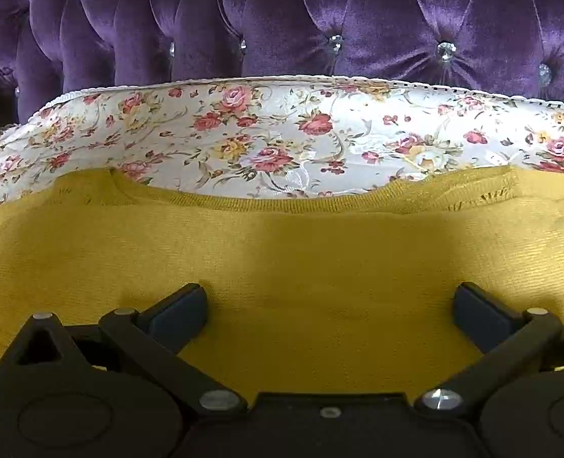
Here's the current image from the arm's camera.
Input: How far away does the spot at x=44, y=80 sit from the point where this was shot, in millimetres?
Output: 443 millimetres
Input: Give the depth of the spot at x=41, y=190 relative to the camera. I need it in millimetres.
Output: 260 millimetres
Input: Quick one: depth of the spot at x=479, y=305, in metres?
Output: 0.103 metres
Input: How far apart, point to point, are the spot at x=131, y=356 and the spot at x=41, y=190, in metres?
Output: 0.254 metres
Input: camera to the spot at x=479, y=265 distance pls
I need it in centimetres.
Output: 13.9 centimetres
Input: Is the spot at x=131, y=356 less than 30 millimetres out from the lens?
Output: Nope
